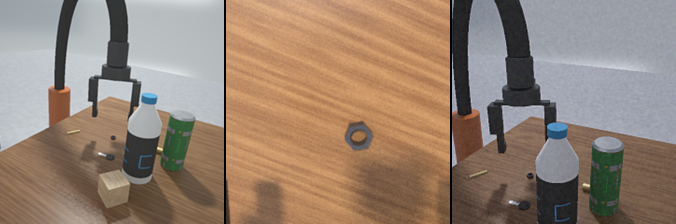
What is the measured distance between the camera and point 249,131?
18.4 cm

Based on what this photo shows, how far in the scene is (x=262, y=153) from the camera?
0.613ft

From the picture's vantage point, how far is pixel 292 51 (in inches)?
6.78

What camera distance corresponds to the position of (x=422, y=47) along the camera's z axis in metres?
0.171

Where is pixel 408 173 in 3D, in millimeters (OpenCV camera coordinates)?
(39, 34, 190)

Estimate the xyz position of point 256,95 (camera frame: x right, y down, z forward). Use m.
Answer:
(-0.042, -0.009, 0.178)

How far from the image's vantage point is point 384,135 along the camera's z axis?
18.4cm

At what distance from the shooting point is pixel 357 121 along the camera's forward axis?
7.15 inches

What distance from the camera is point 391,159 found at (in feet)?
0.616

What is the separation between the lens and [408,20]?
16.8cm

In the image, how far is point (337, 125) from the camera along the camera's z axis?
18.3 centimetres
